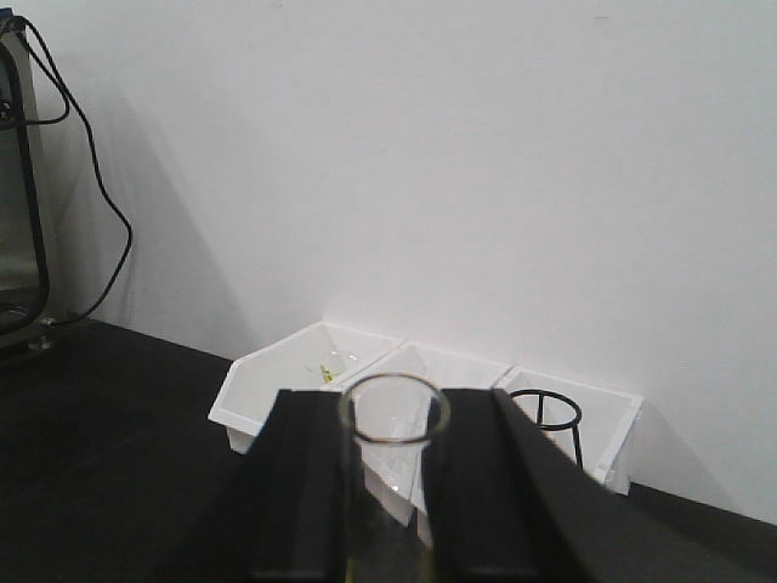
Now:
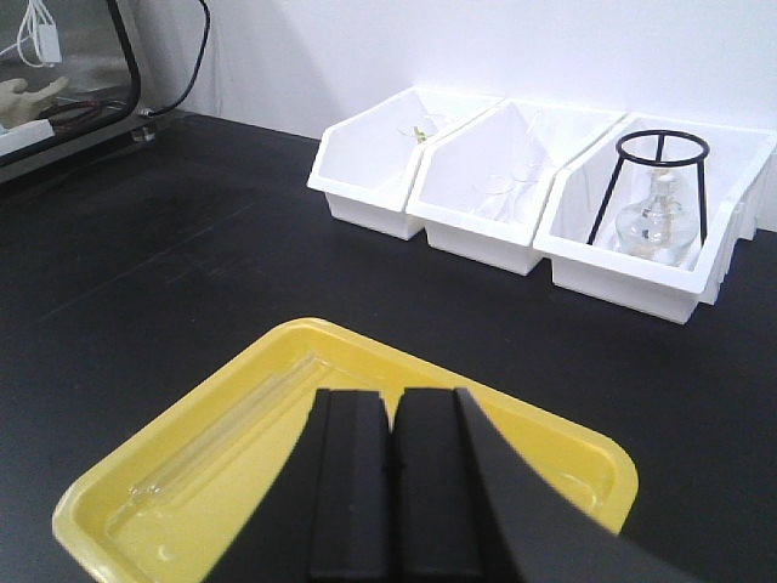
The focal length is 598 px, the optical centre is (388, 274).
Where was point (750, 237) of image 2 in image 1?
[625, 492]
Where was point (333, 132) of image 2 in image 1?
[240, 365]
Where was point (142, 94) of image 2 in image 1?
[48, 303]
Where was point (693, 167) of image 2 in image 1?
[569, 431]
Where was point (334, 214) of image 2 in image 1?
[235, 449]
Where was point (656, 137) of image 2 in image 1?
[536, 397]
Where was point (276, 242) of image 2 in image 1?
[166, 478]
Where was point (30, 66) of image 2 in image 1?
out of view
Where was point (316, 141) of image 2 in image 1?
[223, 361]
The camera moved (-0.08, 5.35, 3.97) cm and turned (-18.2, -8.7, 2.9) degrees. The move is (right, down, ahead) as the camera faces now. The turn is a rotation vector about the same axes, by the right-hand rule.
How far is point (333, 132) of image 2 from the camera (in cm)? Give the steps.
Match in image 1: (240, 365)
Lens distortion: small
Corrected for the turn = (240, 365) rotated by (18.2, 8.7, -2.9) degrees = (334, 178)
Parallax in y = 178 - 132 = 46 px
Pixels from centre = 178 - 274 = -96 px
Depth = (focal length * move down - pixels from centre * move ahead) / parallax = (598 * 5.35 - (-96) * 3.97) / 46 = (3199.3 - (-381.12)) / 46 = 3580.42 / 46 = 77.8 cm
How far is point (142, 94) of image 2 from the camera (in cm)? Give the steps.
Match in image 1: (48, 303)
Lens distortion: small
Corrected for the turn = (48, 303) rotated by (18.2, 8.7, -2.9) degrees = (149, 128)
Parallax in y = 128 - 94 = 34 px
Pixels from centre = 128 - 274 = -146 px
Depth = (focal length * move down - pixels from centre * move ahead) / parallax = (598 * 5.35 - (-146) * 3.97) / 34 = (3199.3 - (-579.62)) / 34 = 3778.92 / 34 = 111.1 cm
